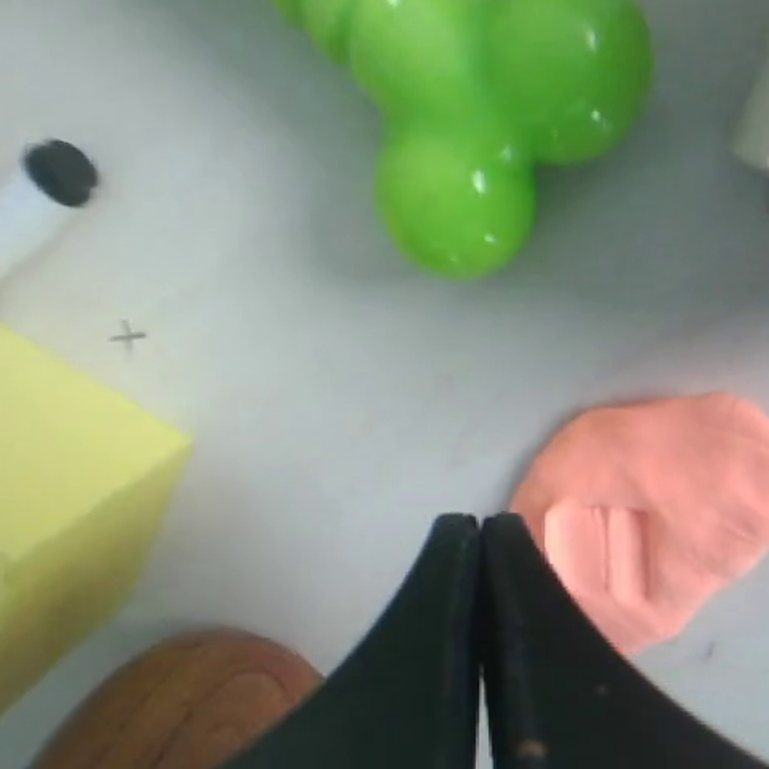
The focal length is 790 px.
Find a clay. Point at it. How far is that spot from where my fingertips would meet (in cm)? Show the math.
Where the fingertips would meet: at (483, 576), depth ~ 12.0 cm
Clay: at (652, 503), depth ~ 16.7 cm
Forward = object depth - fingertip depth = 16.7 - 12.0 = 4.7 cm
Right of the fingertips ~ 3.6 cm
Down from the fingertips ~ -0.2 cm
Distance = sqrt(forward**2 + right**2 + down**2) = sqrt(4.7**2 + 3.6**2 + (-0.2)**2) = 5.9 cm
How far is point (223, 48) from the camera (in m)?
0.170
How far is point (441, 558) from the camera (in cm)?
10.0
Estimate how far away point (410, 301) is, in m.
0.178
